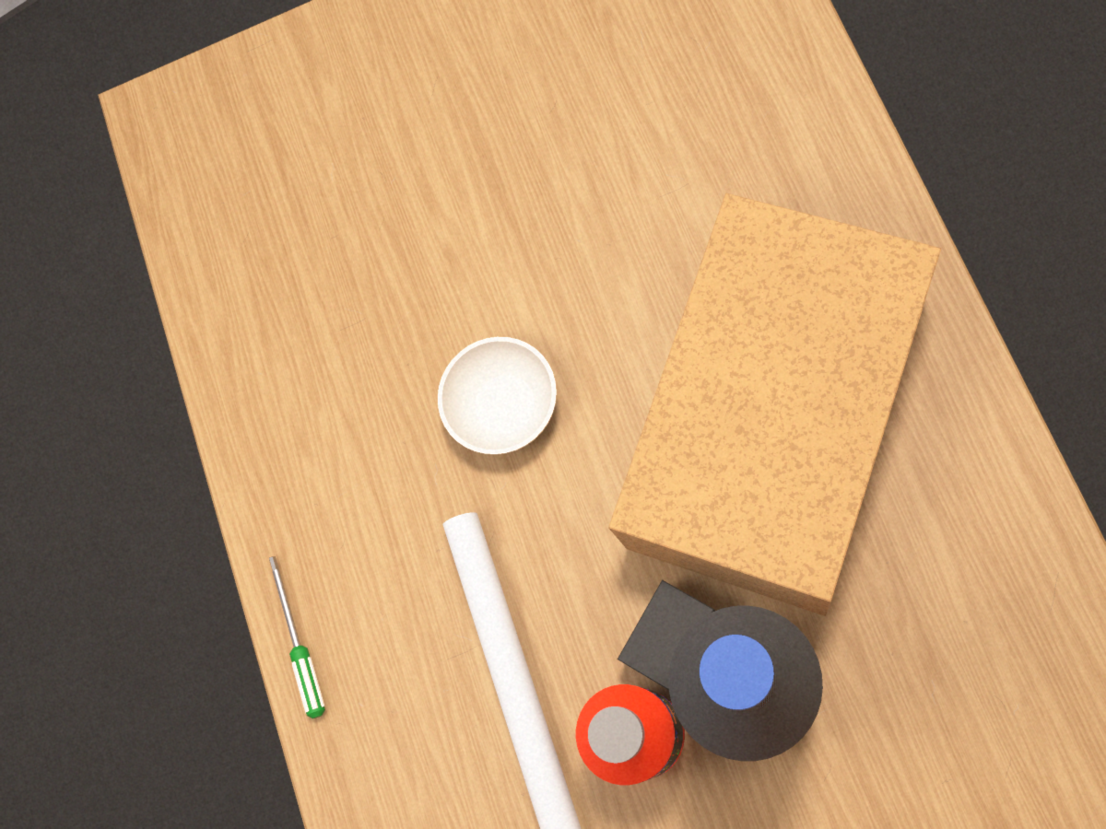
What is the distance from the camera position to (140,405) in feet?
6.249

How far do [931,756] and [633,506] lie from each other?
0.244 m

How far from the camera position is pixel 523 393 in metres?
0.865

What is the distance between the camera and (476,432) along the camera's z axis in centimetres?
85.9

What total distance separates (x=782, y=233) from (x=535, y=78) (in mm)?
266

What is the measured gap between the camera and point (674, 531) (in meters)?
0.732

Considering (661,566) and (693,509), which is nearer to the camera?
(693,509)

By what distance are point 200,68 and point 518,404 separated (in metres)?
0.392

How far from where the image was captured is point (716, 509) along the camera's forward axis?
73.1 cm

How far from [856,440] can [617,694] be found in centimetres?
20.4

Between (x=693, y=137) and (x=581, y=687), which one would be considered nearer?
(x=581, y=687)

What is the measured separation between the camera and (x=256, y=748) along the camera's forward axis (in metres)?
1.740

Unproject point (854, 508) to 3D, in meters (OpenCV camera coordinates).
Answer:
(0.175, 0.055, 0.717)

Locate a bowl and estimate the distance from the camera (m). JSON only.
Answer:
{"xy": [497, 395], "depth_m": 0.868}

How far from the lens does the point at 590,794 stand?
2.606ft

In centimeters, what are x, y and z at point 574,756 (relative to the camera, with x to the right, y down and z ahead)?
(1.4, 22.2, 80.2)

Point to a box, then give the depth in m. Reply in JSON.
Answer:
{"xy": [774, 401], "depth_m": 0.741}

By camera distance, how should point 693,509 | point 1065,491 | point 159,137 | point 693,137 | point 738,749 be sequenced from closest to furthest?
point 738,749 → point 693,509 → point 1065,491 → point 693,137 → point 159,137

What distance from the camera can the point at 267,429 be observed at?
897 mm
